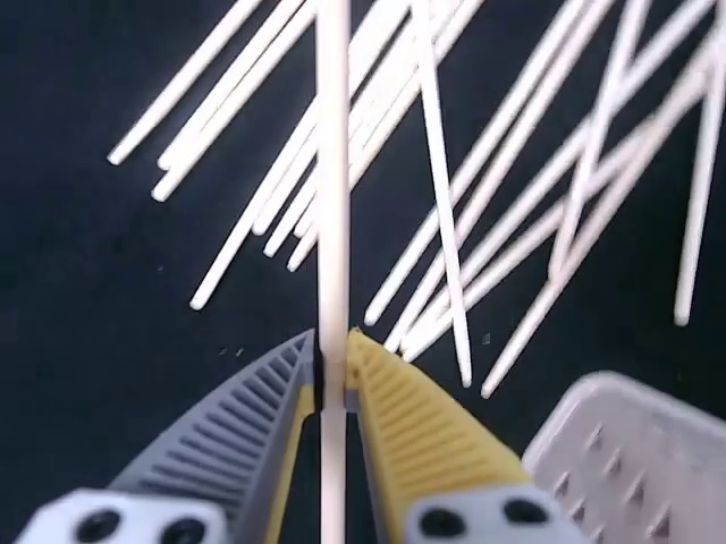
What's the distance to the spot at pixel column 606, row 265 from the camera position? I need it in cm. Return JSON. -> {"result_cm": 22.1}
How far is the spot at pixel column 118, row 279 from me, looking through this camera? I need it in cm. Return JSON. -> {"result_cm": 22.0}
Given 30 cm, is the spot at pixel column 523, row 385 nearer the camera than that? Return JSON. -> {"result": true}
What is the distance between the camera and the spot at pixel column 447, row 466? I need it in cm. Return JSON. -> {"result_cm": 8.9}
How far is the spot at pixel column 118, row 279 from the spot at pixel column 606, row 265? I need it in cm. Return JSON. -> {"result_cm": 20.8}
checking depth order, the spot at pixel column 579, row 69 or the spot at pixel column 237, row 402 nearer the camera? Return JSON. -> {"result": "spot at pixel column 237, row 402"}
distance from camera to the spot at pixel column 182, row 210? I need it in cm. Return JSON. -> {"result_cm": 21.1}
